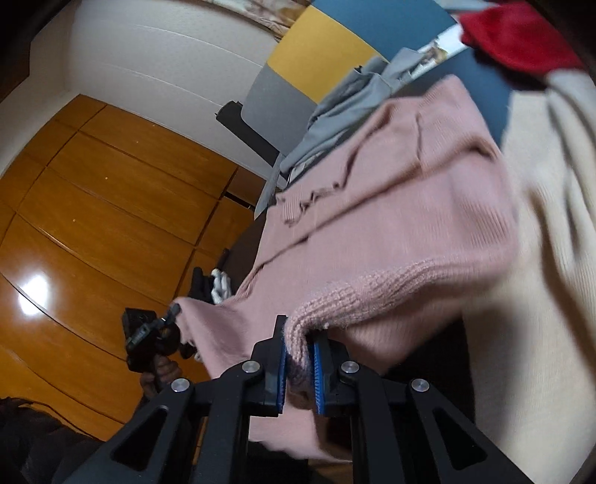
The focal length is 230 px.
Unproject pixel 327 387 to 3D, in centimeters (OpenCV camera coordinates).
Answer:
(1.1, 4.4, 7.1)

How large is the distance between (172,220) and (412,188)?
4.393 feet

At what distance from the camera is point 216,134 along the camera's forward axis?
1.39 metres

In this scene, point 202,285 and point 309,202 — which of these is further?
point 202,285

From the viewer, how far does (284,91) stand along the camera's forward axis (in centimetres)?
84.3

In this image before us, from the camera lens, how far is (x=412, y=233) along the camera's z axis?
0.18m

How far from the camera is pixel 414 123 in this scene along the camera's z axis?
0.669 feet

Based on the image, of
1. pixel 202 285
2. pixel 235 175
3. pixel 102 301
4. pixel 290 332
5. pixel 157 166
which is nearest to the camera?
pixel 290 332

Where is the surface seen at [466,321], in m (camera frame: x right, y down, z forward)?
(0.115, 0.041, 0.121)

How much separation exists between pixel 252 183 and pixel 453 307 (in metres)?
1.67

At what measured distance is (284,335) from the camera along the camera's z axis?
103 millimetres

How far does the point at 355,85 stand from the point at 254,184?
1.13 meters

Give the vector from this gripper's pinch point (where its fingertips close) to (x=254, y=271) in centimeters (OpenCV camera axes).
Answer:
(-8.8, -1.5, 33.5)

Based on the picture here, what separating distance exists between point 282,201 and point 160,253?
0.99 meters

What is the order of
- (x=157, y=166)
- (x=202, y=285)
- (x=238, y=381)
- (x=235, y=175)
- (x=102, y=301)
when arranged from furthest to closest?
(x=235, y=175) > (x=157, y=166) > (x=102, y=301) > (x=202, y=285) > (x=238, y=381)

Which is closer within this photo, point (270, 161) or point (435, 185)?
point (435, 185)

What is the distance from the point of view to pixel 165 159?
50.17 inches

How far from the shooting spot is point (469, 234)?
12.4cm

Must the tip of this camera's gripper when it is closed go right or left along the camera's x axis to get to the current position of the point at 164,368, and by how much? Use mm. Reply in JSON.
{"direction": "left", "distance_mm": 230}

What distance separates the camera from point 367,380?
6.9 centimetres

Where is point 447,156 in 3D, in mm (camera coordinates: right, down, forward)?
(133, -92, 157)

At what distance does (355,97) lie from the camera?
0.66 metres

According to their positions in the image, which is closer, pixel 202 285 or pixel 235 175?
pixel 202 285

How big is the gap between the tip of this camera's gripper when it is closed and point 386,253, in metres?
0.11

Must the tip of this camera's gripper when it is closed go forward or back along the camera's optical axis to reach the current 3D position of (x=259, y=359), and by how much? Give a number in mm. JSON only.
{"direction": "back", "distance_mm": 40}

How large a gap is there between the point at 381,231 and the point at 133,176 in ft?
5.00

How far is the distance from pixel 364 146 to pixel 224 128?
142.2 centimetres
